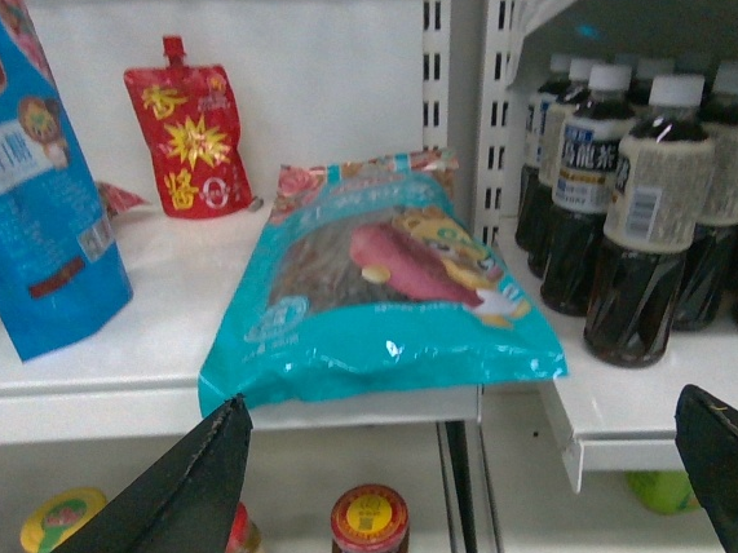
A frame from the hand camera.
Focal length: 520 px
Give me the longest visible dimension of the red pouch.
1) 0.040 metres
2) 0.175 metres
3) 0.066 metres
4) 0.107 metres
2) 0.175 metres
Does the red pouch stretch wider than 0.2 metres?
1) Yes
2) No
2) No
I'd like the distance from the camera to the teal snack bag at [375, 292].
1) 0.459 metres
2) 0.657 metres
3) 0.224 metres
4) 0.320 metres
4) 0.320 metres
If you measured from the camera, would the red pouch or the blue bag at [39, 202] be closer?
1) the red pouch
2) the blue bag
2) the blue bag
